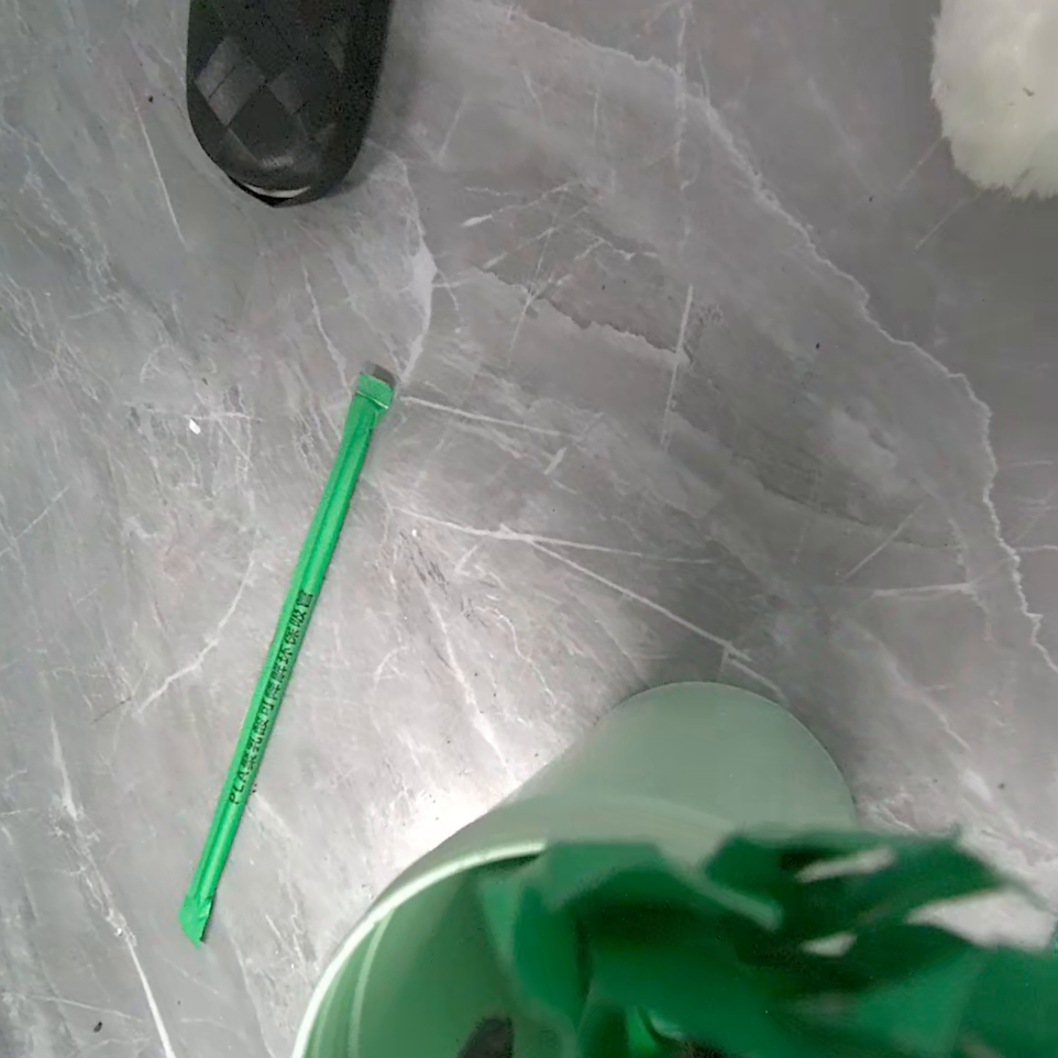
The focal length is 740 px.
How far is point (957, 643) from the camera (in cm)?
23.2
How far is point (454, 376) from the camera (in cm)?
27.0
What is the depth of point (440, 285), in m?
0.268
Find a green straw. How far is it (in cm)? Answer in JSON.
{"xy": [375, 395], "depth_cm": 27.7}
